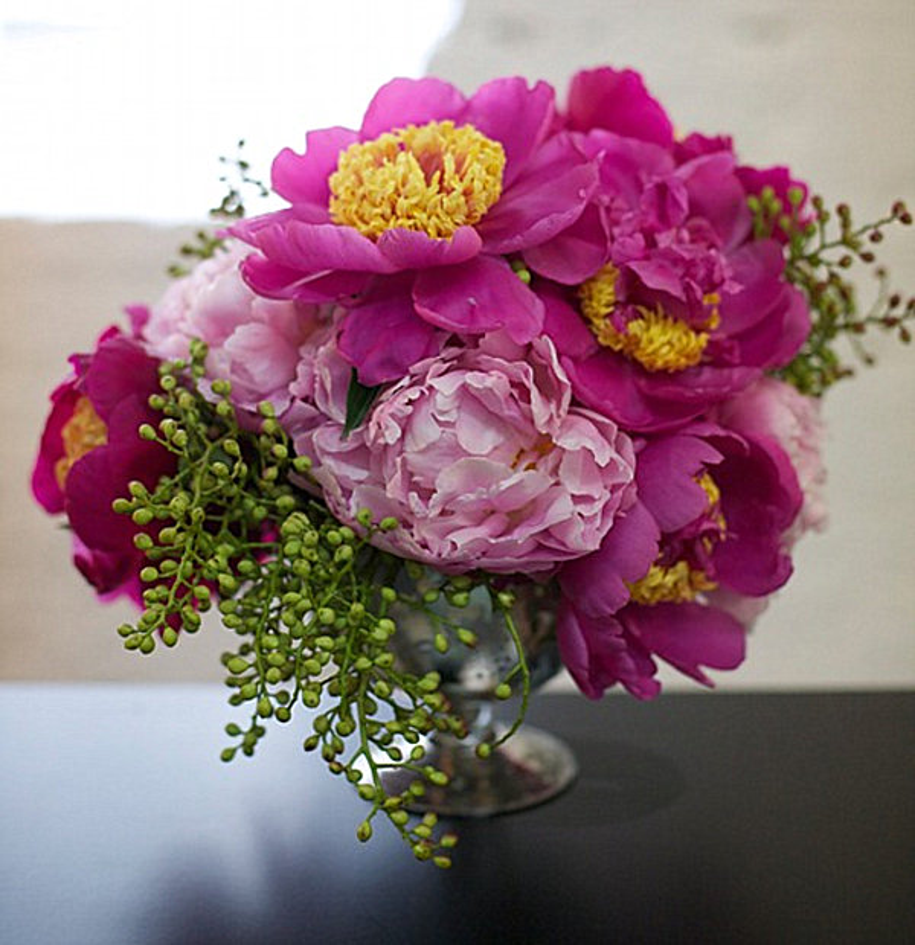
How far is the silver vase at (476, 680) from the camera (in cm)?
69.2
